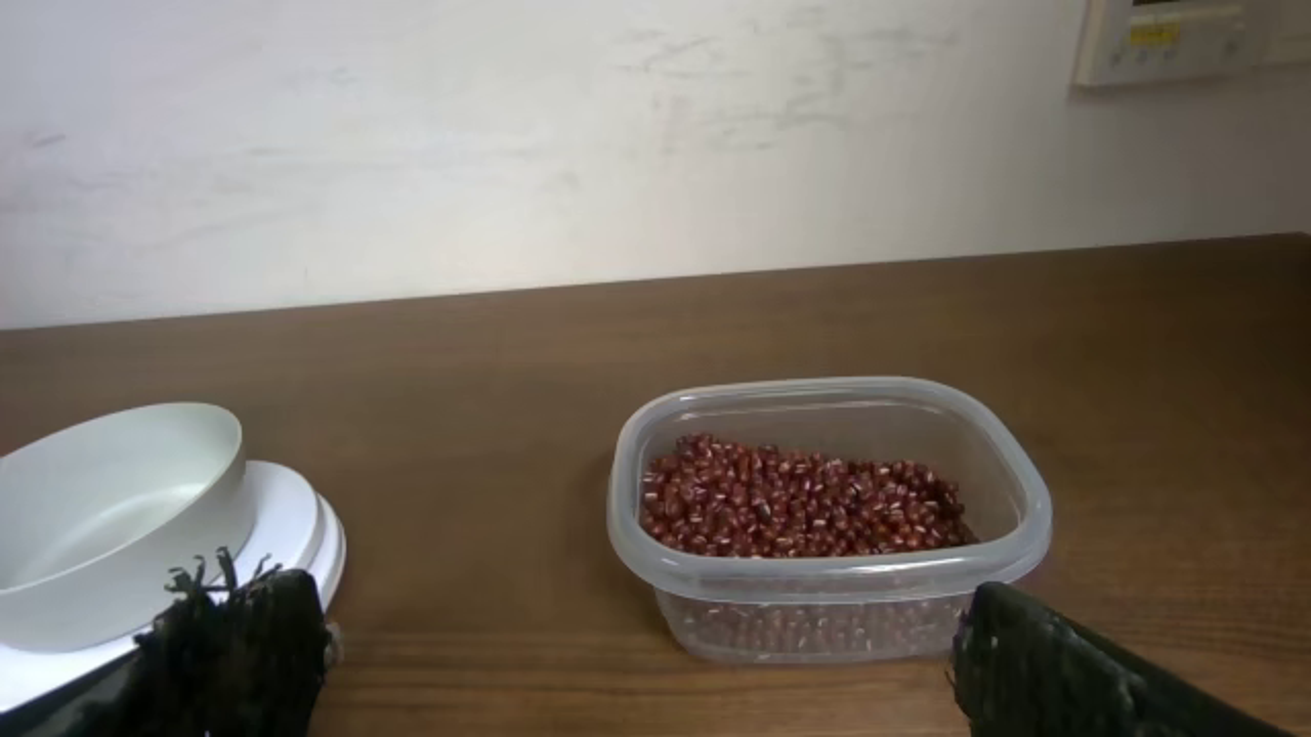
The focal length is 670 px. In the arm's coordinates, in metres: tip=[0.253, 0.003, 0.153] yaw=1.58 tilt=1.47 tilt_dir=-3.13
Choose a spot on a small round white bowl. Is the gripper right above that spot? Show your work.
Small round white bowl: at (125, 500)
Where the gripper would land: below the image
Error right in the image: about -0.274 m
Error up in the image: about 0.184 m
Image right, in the arm's axes = (cos(yaw), sin(yaw)) = (cos(1.58), sin(1.58)) = (-0.009, 1.000)
Image up, in the arm's axes = (-sin(yaw), cos(yaw)) = (-1.000, -0.009)
Move = error right * image right + error up * image up = -0.274 * (-0.009, 1.000) + 0.184 * (-1.000, -0.009) = (-0.182, -0.276) m
Goal = tip + move = (0.253, 0.003) + (-0.182, -0.276) = (0.071, -0.273) m
Length of the move = sqrt((-0.182)^2 + (-0.276)^2) = 0.331 m
Lined up (within 0.02 m)? 0.331 >= 0.02, so no
